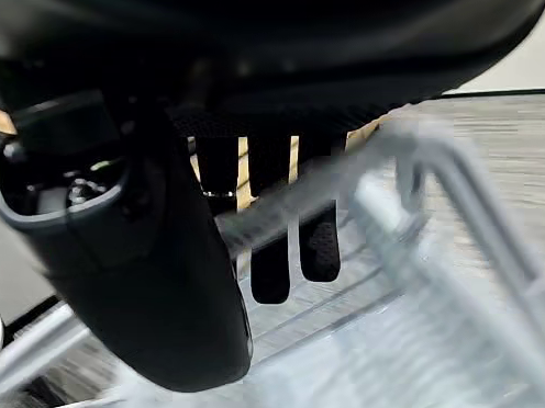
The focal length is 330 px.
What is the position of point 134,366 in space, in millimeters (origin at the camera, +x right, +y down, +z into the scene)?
(-31, 37, 70)

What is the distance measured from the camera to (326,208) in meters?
0.103

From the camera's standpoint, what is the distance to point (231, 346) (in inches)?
3.05

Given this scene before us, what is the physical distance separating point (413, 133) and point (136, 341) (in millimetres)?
143

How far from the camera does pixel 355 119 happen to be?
7.2cm

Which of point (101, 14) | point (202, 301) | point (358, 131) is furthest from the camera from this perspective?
point (358, 131)

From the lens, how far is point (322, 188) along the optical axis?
0.321 feet

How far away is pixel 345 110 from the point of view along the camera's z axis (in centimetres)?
6.8

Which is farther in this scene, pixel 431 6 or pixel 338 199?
pixel 338 199

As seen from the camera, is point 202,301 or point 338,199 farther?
point 338,199

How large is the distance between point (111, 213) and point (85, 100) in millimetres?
17

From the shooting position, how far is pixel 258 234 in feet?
0.307

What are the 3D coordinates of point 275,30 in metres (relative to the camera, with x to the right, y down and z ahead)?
(0.000, -0.024, 0.049)

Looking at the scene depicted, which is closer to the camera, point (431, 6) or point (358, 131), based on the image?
point (431, 6)

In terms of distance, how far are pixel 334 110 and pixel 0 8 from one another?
5.4cm

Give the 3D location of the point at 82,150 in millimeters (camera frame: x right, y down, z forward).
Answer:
(-30, -8, 51)

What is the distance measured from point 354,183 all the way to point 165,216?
6.2cm

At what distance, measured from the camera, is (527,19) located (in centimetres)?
5.8

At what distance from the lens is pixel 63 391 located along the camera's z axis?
3.003ft

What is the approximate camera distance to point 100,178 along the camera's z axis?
0.166 ft

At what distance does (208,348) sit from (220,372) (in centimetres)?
1.2

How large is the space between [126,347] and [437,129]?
0.522ft

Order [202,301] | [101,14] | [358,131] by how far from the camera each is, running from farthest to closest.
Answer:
[358,131] → [202,301] → [101,14]
